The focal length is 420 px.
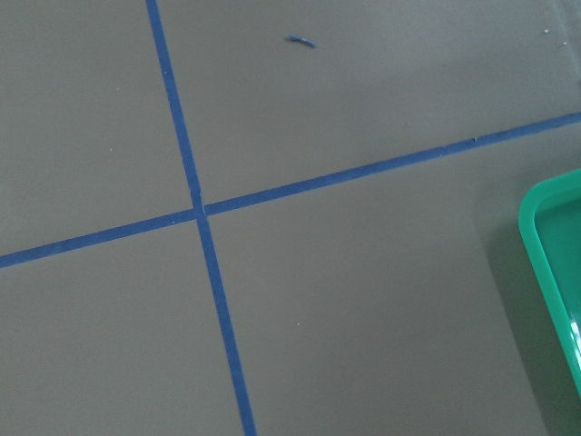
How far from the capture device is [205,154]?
40.1 cm

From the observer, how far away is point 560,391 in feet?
1.289

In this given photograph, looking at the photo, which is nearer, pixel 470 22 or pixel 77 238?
pixel 77 238

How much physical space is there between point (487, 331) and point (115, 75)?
42.8 centimetres

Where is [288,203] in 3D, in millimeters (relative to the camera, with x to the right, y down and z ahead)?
(-3, -17, 402)

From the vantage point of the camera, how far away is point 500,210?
1.355ft

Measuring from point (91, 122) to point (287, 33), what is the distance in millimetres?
209

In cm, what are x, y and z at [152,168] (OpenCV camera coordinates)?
(-13.0, -4.9, 39.5)

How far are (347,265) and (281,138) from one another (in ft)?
0.451

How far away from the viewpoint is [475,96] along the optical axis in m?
0.425

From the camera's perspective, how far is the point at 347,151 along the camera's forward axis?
16.28 inches

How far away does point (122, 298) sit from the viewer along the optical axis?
14.79 inches

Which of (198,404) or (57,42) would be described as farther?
(57,42)

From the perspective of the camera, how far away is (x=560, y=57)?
17.22 inches

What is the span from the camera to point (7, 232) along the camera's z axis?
0.374 metres

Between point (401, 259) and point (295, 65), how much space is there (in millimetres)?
216

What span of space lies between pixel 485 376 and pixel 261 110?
1.073ft

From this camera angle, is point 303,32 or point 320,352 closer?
point 320,352

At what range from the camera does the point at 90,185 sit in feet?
1.271

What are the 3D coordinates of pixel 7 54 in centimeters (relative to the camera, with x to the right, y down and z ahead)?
(-26.9, -15.8, 39.9)

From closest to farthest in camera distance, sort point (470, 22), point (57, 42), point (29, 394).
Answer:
point (29, 394) → point (57, 42) → point (470, 22)

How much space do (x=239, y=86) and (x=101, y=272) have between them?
0.216 meters

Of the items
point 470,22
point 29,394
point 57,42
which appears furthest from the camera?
point 470,22
